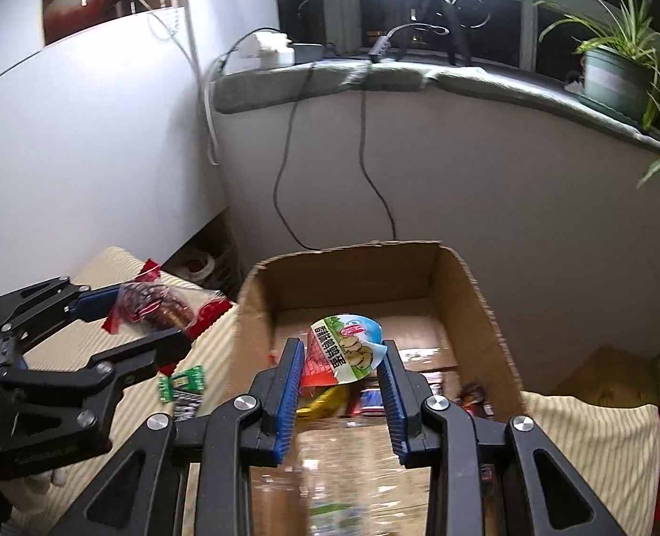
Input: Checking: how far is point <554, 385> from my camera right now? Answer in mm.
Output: 555 millimeters
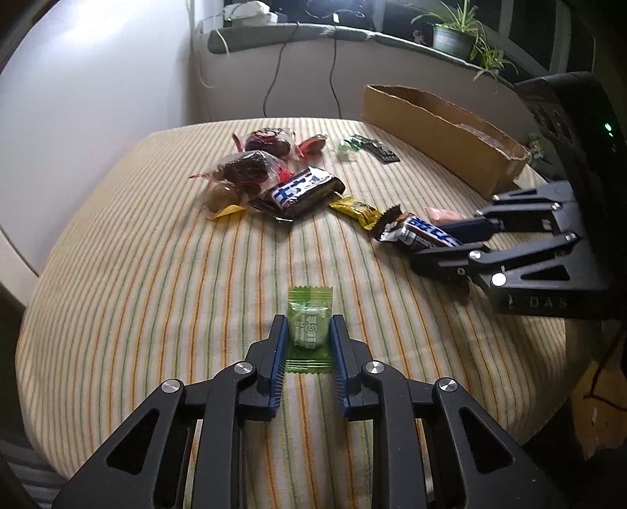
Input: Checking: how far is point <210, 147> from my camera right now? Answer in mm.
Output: 259 millimeters
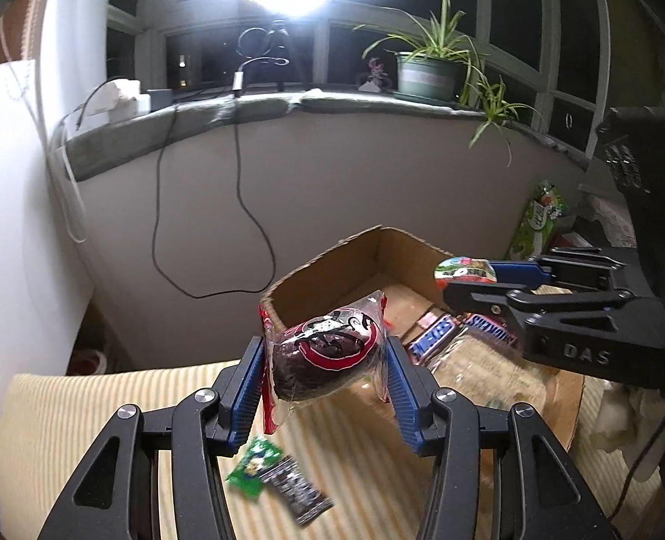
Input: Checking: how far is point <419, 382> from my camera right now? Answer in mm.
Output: 82 millimeters
